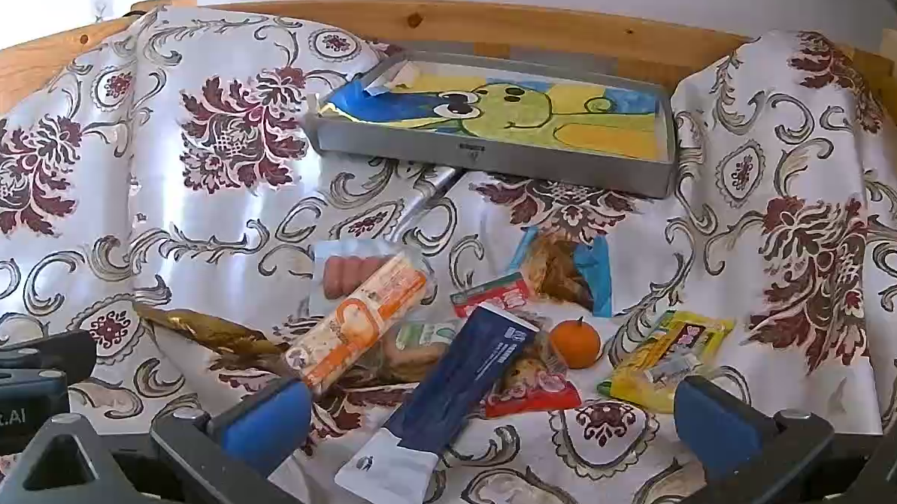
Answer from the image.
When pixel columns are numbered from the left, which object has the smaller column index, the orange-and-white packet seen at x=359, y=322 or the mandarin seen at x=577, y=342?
the orange-and-white packet
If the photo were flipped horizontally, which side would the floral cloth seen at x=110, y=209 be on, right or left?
right
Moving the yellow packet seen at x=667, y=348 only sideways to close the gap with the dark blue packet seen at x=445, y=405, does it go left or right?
left
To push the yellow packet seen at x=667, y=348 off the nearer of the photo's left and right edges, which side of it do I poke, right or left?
left
